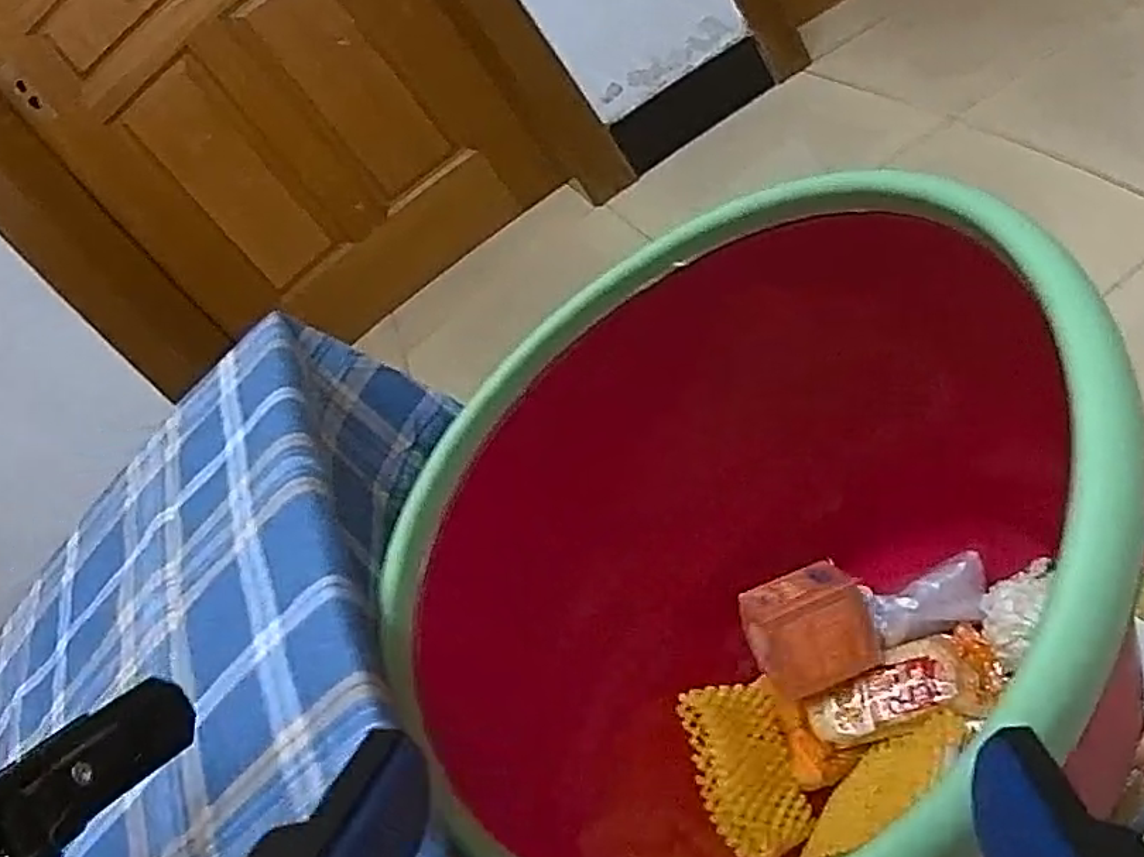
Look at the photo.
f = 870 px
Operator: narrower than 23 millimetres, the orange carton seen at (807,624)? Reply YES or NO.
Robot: NO
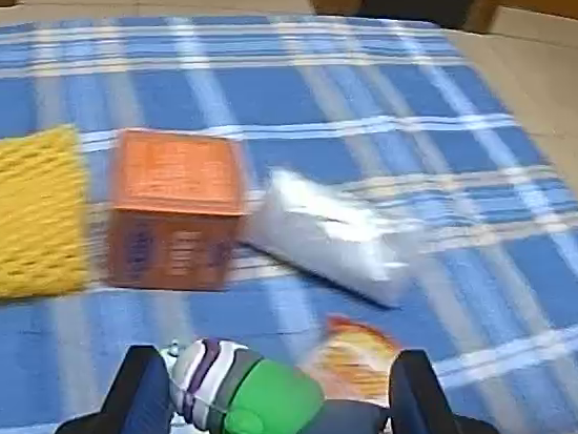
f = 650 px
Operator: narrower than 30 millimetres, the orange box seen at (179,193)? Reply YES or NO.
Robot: NO
